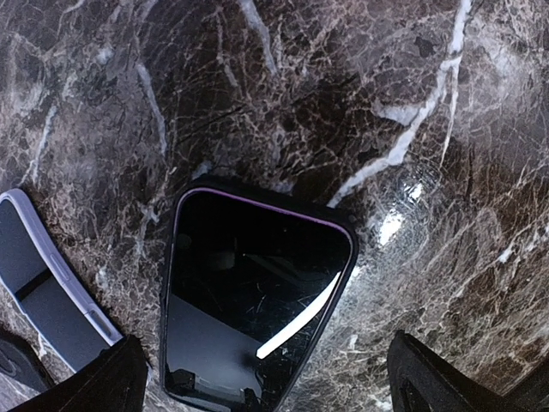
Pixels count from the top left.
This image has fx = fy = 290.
Question: Would a rightward motion of the gripper carry it away from the black case at x=232, y=186? True or false?
Answer: True

Question: Which way, up or down in the image, would the black case at x=232, y=186 have to slide to end up at the phone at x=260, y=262?
Answer: Down

